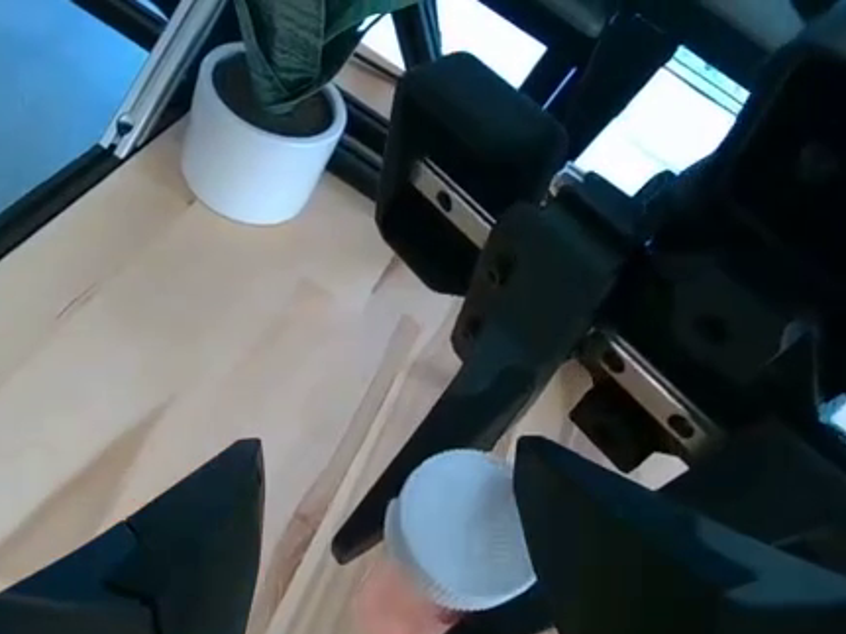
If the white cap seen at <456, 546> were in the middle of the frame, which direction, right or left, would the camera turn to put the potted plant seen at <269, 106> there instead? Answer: left
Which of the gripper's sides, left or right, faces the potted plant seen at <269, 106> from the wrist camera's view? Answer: left
